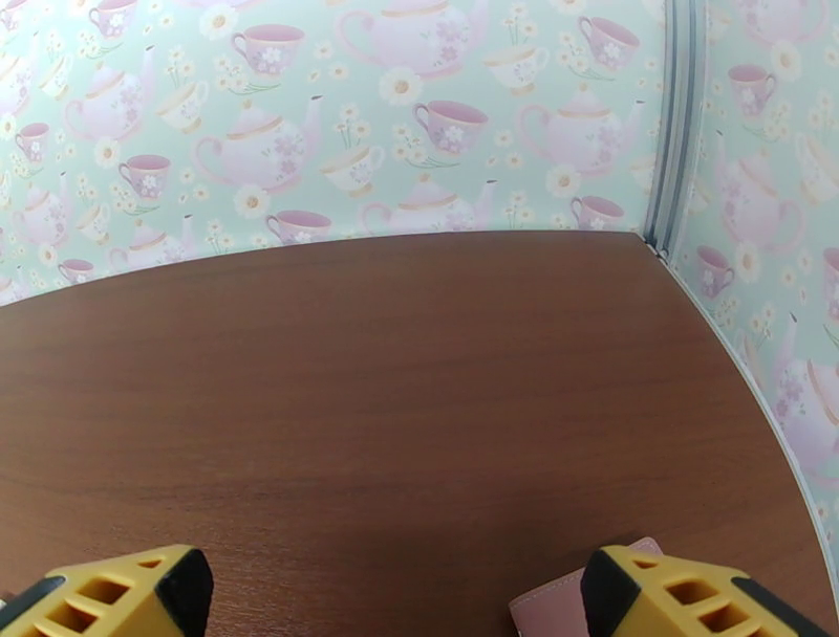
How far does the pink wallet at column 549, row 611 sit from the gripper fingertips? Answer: 0.101 m
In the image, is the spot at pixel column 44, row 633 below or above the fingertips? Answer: below
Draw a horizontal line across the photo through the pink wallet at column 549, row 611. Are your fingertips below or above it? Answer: above
